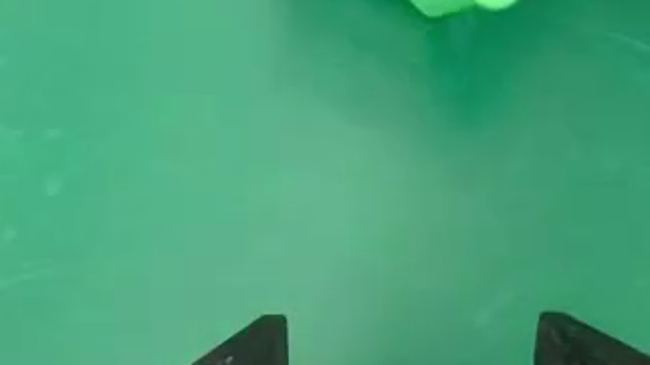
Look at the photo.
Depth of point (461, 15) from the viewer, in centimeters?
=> 23.8 centimeters.
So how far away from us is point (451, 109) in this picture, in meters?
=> 0.226 meters.
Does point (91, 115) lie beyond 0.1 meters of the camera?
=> Yes.
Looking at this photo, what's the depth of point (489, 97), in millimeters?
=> 226 millimeters.
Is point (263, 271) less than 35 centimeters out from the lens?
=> Yes.
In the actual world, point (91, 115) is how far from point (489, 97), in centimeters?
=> 14.1 centimeters.
